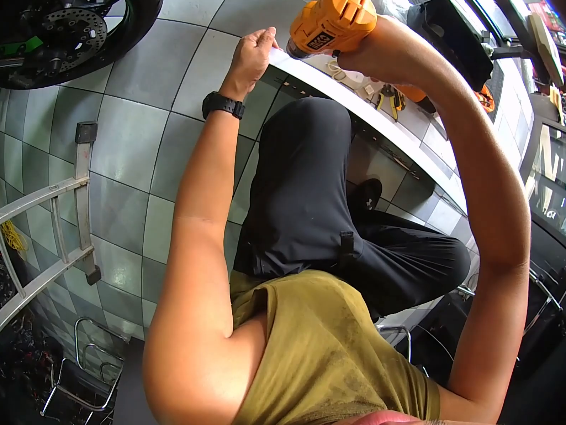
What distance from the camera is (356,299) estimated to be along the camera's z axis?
36.2 centimetres

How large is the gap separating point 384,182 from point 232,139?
67.8 centimetres

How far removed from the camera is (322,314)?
0.820 feet

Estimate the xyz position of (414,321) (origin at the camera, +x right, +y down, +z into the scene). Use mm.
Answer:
(1160, 969, 1504)

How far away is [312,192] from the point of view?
350 millimetres

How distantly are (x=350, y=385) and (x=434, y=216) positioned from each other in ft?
3.601

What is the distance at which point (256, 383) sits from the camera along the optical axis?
0.140 metres

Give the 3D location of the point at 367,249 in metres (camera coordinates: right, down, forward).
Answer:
(0.172, 0.075, 0.418)

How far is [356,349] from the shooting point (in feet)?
0.667

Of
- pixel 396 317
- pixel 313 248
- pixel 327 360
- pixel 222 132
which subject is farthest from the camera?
pixel 396 317

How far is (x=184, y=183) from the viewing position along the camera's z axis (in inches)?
12.08

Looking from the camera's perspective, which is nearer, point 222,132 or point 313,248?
point 222,132

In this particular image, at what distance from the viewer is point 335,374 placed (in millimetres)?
155

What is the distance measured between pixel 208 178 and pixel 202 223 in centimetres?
6.8

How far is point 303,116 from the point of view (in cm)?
32.2

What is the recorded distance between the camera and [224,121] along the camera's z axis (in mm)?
309

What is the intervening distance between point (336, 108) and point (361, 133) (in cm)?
42.2

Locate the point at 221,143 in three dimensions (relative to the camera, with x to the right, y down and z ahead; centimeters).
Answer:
(-9.4, -10.5, 31.3)

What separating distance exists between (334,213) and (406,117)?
608mm

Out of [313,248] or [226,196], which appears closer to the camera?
[226,196]

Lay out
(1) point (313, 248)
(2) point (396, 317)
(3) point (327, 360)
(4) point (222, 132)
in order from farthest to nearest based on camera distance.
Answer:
(2) point (396, 317) > (1) point (313, 248) > (4) point (222, 132) > (3) point (327, 360)

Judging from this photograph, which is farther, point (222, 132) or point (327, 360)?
point (222, 132)

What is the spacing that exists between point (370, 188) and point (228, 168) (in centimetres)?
60.7
